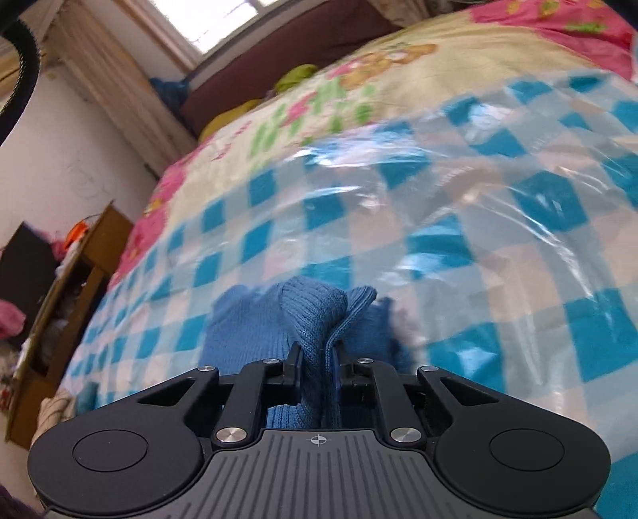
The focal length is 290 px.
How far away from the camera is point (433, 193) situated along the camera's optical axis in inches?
10.23

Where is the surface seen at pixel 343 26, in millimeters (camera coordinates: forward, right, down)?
(1350, 147, -1522)

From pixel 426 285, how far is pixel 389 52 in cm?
75.1

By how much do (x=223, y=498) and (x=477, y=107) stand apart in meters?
0.437

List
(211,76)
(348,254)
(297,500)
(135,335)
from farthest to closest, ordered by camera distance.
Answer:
(211,76) > (135,335) > (348,254) > (297,500)

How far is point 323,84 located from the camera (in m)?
0.711

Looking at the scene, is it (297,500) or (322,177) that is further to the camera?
(322,177)

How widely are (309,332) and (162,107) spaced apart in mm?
2438

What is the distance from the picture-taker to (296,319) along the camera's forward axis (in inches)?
5.82

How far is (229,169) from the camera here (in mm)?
678

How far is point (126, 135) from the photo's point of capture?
184.6 centimetres

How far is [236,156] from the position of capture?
2.353ft

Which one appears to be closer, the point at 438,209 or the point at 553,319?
the point at 553,319

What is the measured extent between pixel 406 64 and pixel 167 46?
6.998 feet

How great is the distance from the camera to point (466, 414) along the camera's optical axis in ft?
0.204

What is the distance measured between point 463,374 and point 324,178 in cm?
29.2

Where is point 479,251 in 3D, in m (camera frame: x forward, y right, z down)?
(0.209, 0.125, -0.018)

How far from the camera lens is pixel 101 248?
48.29 inches

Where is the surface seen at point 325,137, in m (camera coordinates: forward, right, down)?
(0.433, 0.009, -0.216)

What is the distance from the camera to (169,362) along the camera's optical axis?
14.14 inches

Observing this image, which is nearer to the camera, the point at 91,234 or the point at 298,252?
the point at 298,252

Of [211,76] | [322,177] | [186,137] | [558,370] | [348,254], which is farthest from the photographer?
[186,137]

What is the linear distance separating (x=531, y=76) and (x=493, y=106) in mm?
115
